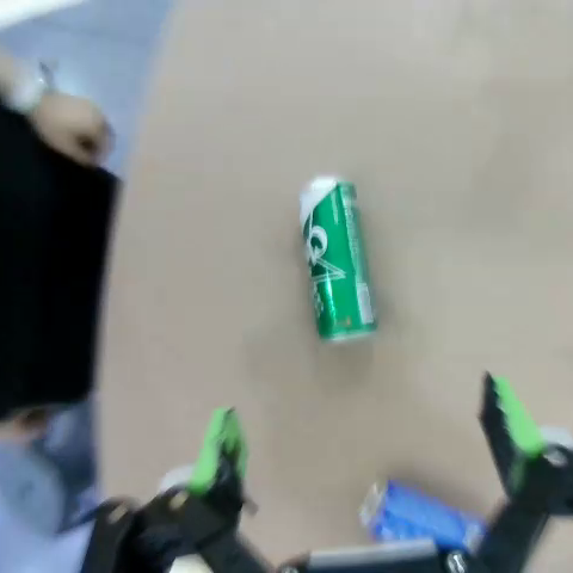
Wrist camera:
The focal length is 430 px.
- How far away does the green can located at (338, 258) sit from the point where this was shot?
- about 13.6in
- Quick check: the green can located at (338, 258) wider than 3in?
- no
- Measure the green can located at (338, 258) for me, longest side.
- about 5.3in
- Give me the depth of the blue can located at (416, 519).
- about 13.2in
